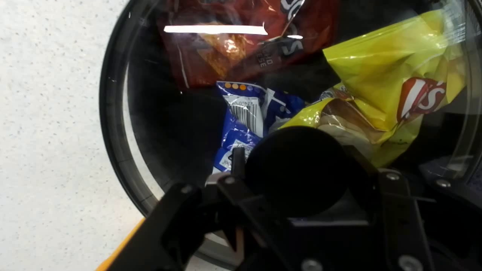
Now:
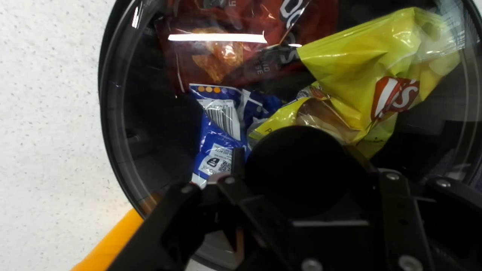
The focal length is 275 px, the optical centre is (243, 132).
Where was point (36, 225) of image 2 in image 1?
[61, 221]
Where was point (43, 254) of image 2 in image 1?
[67, 250]
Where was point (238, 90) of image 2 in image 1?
[263, 89]
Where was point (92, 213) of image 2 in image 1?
[115, 210]
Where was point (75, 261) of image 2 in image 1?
[97, 256]
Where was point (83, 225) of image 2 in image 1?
[106, 222]
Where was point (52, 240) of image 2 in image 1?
[76, 236]
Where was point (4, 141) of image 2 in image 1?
[31, 140]
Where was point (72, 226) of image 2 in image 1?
[95, 222]
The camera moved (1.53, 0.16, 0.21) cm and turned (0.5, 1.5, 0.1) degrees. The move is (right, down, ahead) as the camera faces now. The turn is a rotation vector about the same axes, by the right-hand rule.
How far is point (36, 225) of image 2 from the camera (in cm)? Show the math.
Same point in image 1: (61, 221)
Lens distortion: small
Corrected for the turn = (61, 221) rotated by (-0.5, -1.5, -0.1) degrees = (50, 226)
Parallax in x = 50 − 36 = 14 px
Pixels from centre = 50 − 243 = -193 px
Depth = (focal length × move right − pixels from centre × move ahead) ÷ parallax = (275 × 1.53 − (-193) × 0.21) ÷ 14 = (420.75 − (-40.53)) ÷ 14 = 461.28 ÷ 14 = 32.9 cm
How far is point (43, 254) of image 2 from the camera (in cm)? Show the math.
Same point in image 1: (67, 250)
Lens distortion: small
Corrected for the turn = (67, 250) rotated by (-0.5, -1.5, -0.1) degrees = (56, 255)
Parallax in x = 56 − 43 = 13 px
Pixels from centre = 56 − 243 = -187 px
Depth = (focal length × move right − pixels from centre × move ahead) ÷ parallax = (275 × 1.53 − (-187) × 0.21) ÷ 13 = (420.75 − (-39.27)) ÷ 13 = 460.02 ÷ 13 = 35.4 cm
